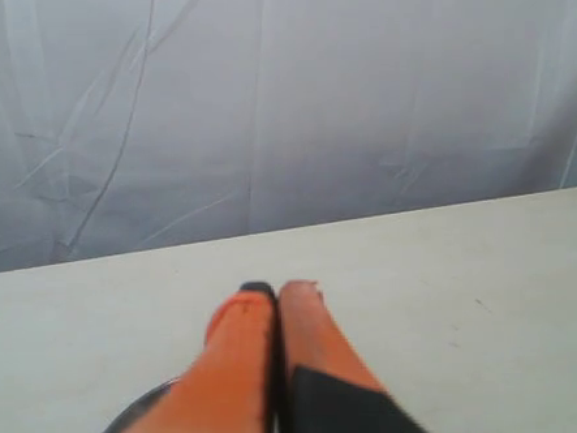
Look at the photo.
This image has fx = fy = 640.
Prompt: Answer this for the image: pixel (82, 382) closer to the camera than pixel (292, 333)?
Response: no

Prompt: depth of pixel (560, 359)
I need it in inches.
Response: Approximately 26.9 in.

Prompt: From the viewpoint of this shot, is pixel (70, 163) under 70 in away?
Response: yes

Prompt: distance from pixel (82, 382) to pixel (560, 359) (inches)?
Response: It comes to 18.5 in.

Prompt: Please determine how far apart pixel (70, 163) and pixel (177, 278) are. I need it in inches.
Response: ~8.8 in

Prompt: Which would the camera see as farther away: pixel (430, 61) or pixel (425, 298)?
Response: That's pixel (430, 61).

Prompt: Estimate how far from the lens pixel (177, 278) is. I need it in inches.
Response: 28.1 in.

